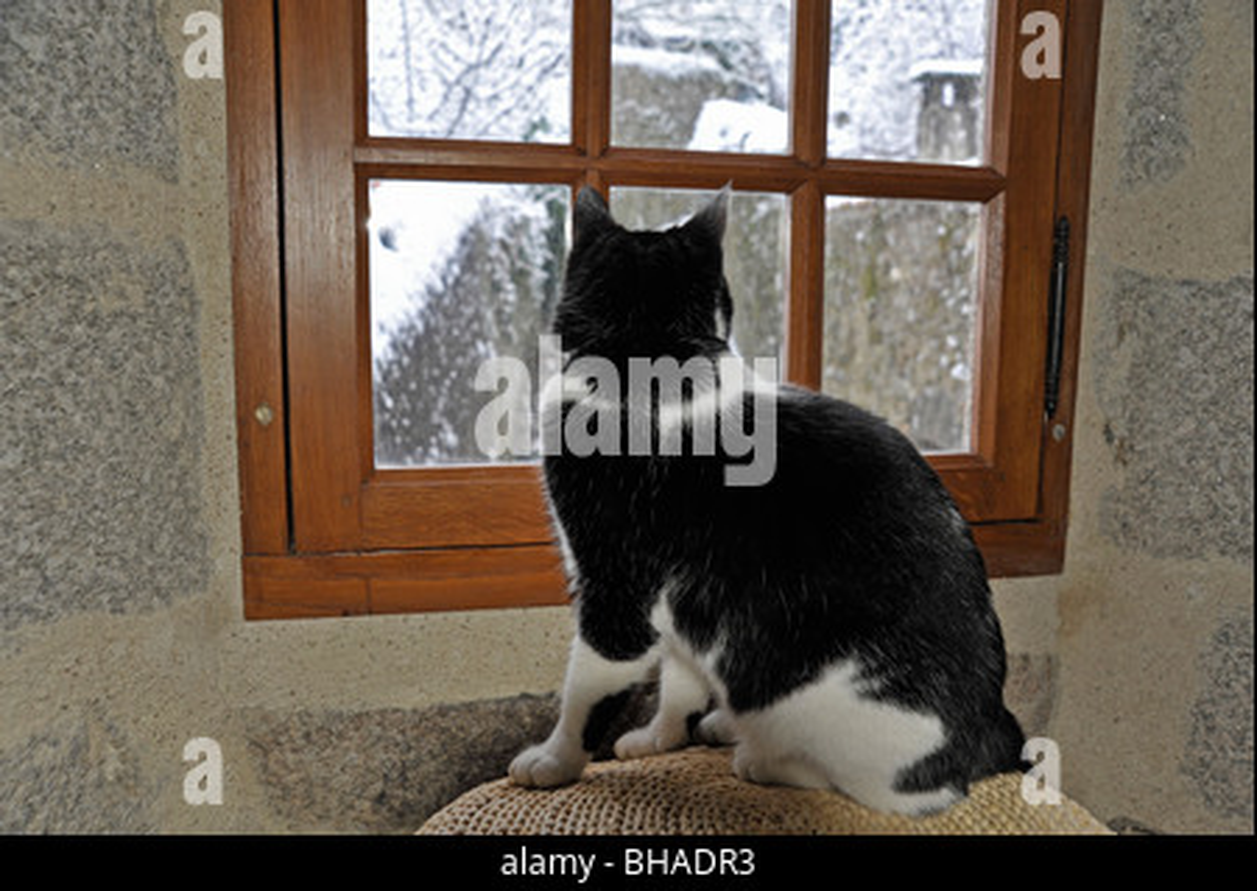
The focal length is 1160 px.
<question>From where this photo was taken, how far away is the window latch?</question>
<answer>The depth is 0.831 metres.</answer>
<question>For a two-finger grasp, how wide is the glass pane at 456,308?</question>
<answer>0.125 metres, roughly.</answer>
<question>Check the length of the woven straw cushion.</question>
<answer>My estimate is 0.372 metres.</answer>
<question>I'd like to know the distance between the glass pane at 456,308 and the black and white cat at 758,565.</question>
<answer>Close to 0.302 metres.</answer>
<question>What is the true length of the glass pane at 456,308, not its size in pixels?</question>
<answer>Looks like 0.201 metres.</answer>
